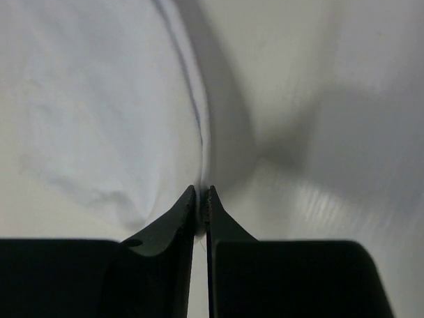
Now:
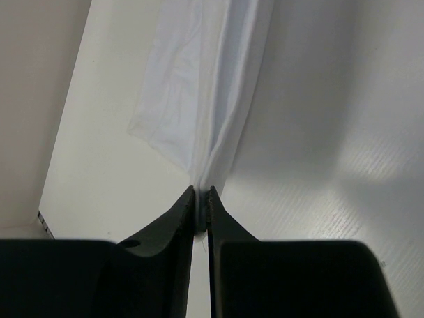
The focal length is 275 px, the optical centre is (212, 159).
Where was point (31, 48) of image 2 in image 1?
out of view
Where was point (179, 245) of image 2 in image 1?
on the gripper
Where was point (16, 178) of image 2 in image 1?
out of view
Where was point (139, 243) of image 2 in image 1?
on the gripper
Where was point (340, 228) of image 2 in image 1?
hidden
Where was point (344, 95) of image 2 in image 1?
[245, 117]
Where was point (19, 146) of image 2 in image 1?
out of view
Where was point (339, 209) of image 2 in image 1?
hidden
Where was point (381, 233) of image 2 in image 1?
hidden
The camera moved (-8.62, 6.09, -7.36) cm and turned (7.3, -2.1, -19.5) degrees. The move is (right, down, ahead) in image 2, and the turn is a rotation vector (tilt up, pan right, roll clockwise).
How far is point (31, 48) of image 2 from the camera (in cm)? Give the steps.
Match in image 1: out of view, so can't triangulate
Depth ≈ 51.5 cm
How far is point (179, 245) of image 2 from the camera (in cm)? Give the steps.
Match in image 1: it moves with the camera, so can't triangulate
Depth ≈ 8.0 cm
